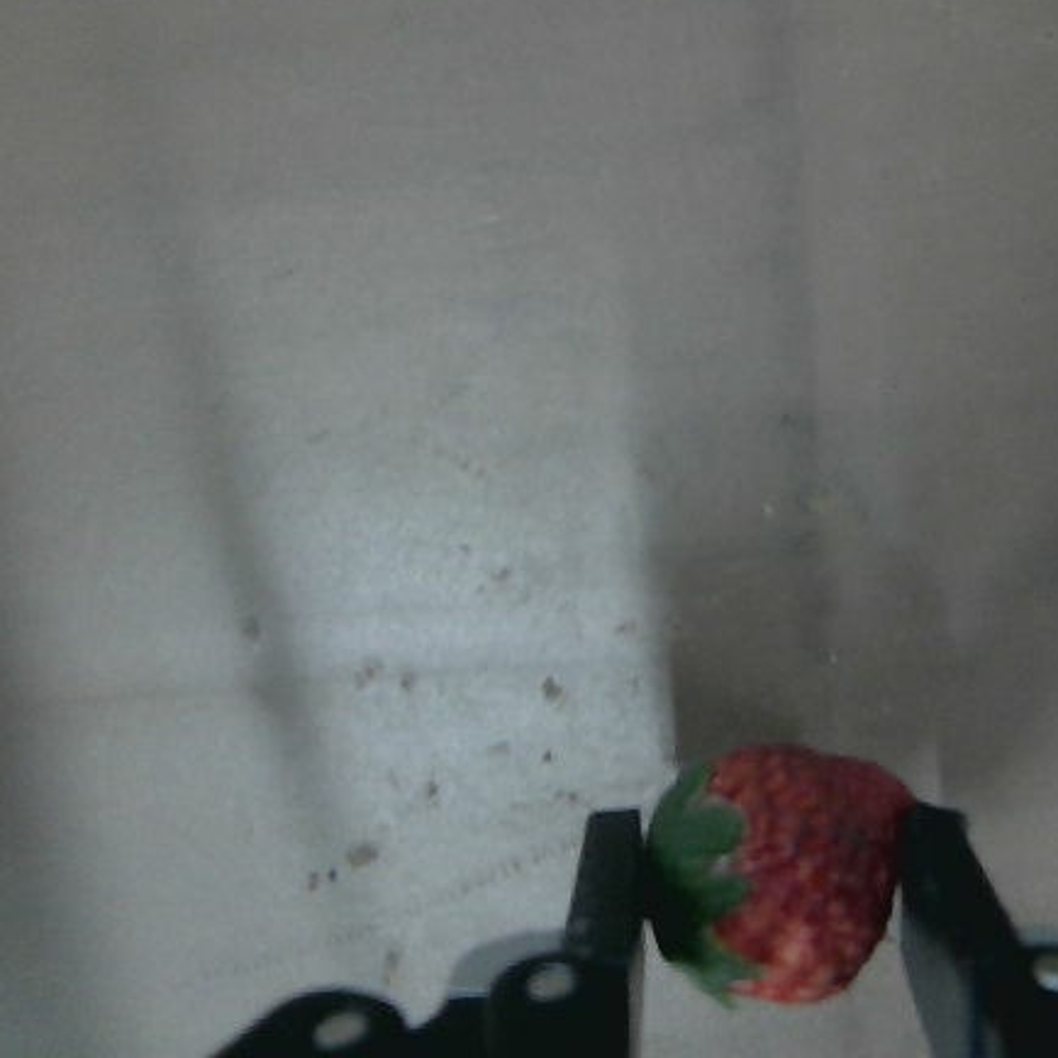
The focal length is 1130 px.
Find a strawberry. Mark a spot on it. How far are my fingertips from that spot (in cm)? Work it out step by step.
Where the fingertips would meet: at (772, 884), depth ≈ 16.0 cm
Strawberry: at (771, 844), depth ≈ 14.6 cm
Forward = object depth - fingertip depth = 14.6 - 16.0 = -1.4 cm
Right of the fingertips ≈ -0.1 cm
Down from the fingertips ≈ -1.0 cm
Total distance = √(forward² + right² + down²) = √((-1.4)² + (-0.1)² + (-1.0)²) = 1.7 cm
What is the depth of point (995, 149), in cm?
17.3
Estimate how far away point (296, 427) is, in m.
0.188
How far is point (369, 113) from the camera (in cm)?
17.9
